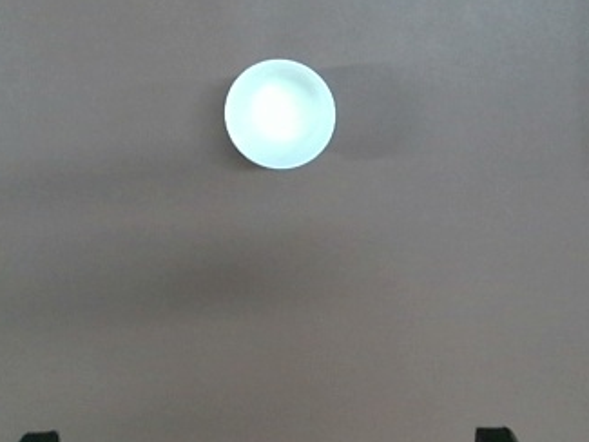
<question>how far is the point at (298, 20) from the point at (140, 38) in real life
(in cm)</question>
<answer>Approximately 12.8 cm.</answer>
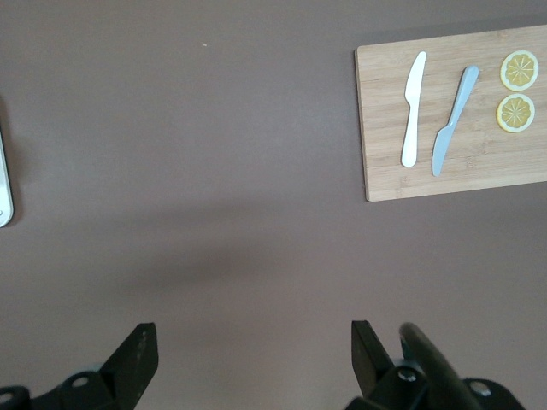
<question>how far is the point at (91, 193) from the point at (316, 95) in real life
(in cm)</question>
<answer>Approximately 39.2 cm.</answer>
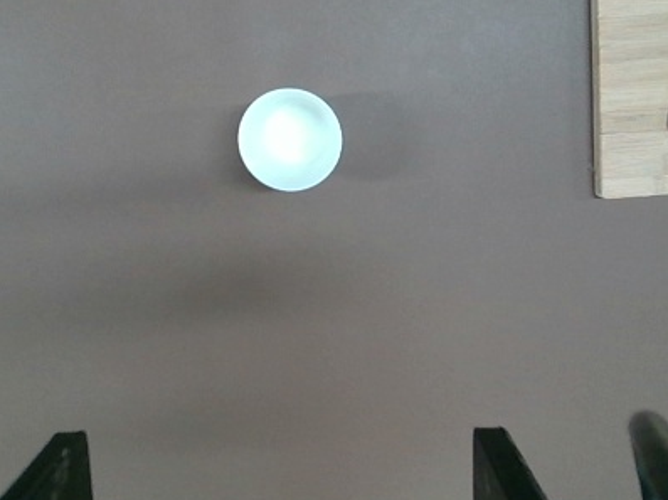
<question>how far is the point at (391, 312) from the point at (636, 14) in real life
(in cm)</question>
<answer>Approximately 32.2 cm.</answer>
